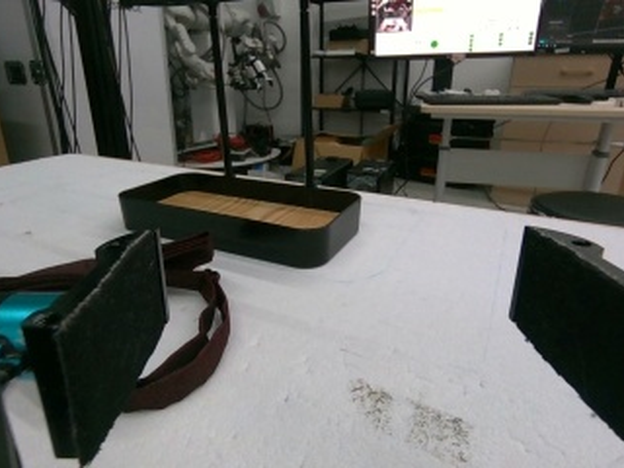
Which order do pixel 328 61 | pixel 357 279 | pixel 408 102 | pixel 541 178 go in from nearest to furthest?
pixel 357 279
pixel 541 178
pixel 408 102
pixel 328 61

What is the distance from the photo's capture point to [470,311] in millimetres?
250

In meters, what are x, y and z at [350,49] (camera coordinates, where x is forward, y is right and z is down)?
(3.056, 0.271, -1.328)

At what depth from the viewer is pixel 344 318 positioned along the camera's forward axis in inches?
9.50

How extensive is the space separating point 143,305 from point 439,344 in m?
0.172

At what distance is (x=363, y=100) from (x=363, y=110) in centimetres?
8.0

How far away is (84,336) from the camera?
0.214 feet

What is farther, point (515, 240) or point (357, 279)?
point (515, 240)

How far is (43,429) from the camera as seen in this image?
16.5 centimetres

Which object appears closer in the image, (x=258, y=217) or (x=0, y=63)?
(x=258, y=217)

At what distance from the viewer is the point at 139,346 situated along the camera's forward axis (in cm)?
8.5

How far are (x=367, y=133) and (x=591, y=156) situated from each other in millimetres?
1733

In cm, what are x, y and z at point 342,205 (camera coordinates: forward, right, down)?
(37.3, 2.6, -2.5)

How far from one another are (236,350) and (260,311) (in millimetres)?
37

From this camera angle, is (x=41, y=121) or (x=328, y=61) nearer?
(x=41, y=121)

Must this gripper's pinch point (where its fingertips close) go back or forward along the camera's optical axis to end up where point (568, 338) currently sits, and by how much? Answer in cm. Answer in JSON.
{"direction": "back", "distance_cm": 4.3}

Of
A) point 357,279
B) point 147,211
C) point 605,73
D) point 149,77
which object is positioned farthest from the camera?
point 149,77

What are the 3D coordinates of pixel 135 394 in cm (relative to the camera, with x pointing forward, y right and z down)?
(17.0, -7.2, 6.6)

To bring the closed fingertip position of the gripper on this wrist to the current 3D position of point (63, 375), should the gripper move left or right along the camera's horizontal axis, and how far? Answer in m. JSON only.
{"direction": "left", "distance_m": 0.041}

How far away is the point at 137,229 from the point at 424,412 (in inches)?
10.87

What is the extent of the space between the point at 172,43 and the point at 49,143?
1.114 meters

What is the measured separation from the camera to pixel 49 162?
62.1cm

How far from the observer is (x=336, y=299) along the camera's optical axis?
261mm

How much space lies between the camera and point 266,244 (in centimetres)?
30.2

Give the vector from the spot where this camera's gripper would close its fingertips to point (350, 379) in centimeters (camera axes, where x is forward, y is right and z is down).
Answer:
(8.2, 1.3, 6.0)

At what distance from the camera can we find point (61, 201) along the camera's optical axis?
0.443m

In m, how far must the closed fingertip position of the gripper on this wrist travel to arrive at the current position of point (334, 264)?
0.195
